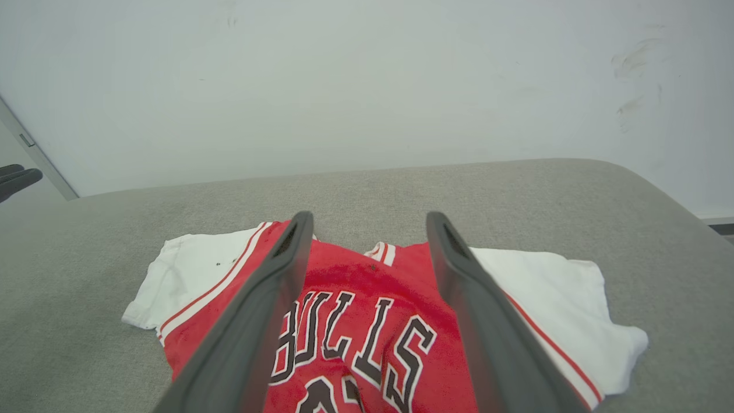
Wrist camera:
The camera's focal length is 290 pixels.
farther object (the surface at <590, 148> | the surface at <152, 209>):
surface at <590, 148>
closer: the surface at <549, 203> or the surface at <570, 127>:
surface at <549, 203>
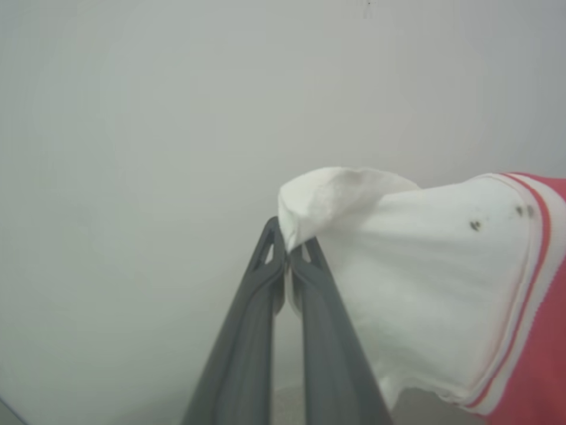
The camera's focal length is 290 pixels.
farther object (the surface at <64, 78> | the surface at <540, 136>):
surface at <540, 136>
closer: the surface at <128, 339> or the surface at <7, 105>:
surface at <7, 105>
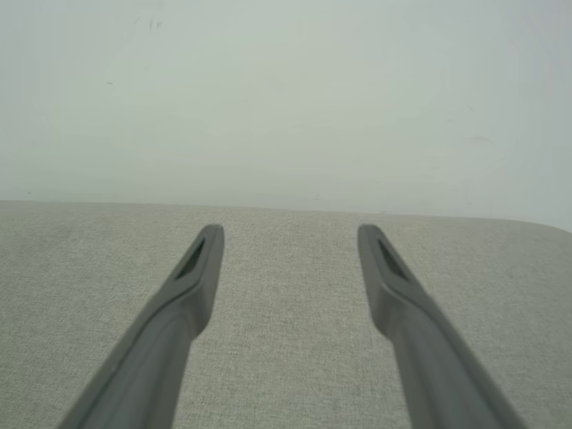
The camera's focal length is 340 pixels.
farther object (the surface at <314, 34> | the surface at <268, 170>):
surface at <268, 170>
closer: the surface at <352, 201> or the surface at <14, 411>:
surface at <14, 411>
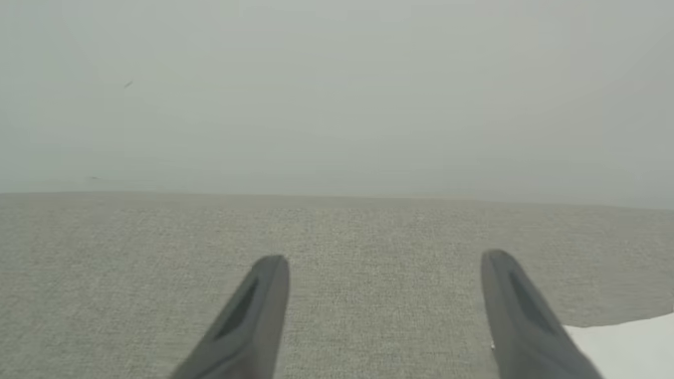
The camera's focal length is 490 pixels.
farther object (the surface at <461, 365> | the surface at <17, 55>):
surface at <17, 55>
closer: the surface at <157, 226> or the surface at <57, 92>:
surface at <157, 226>
